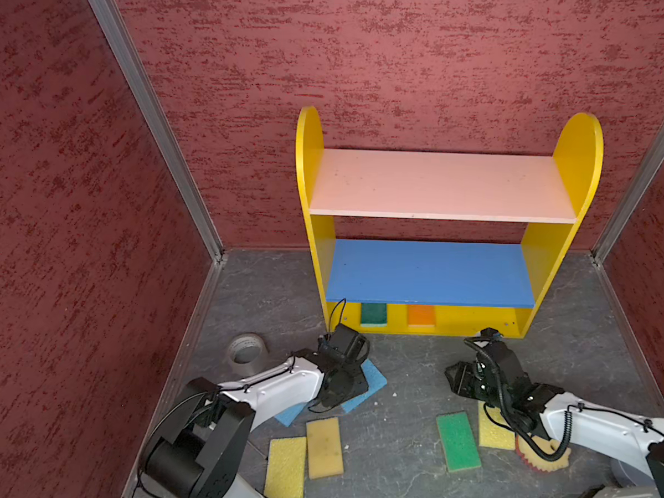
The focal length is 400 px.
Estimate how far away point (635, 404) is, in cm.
93.0
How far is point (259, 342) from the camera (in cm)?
99.0
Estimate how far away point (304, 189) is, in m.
0.701
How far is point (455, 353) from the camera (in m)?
1.010
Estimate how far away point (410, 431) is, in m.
0.884
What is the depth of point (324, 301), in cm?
94.1
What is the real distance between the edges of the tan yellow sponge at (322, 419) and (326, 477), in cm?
11.6
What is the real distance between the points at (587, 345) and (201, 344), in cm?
99.2
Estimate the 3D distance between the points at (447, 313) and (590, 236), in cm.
53.7
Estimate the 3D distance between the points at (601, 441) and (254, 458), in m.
0.664
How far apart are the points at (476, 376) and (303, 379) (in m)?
0.355
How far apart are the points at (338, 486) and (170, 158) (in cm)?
87.1
